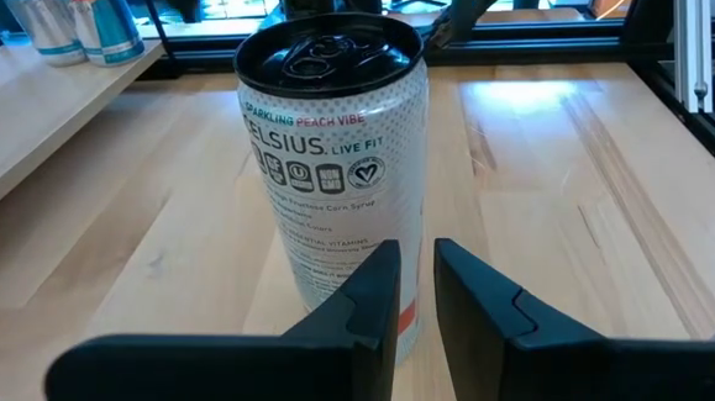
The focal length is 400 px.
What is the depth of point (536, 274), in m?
0.234
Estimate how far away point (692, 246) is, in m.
0.243
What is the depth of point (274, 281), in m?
0.241
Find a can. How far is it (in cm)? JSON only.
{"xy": [332, 70], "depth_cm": 10.4}
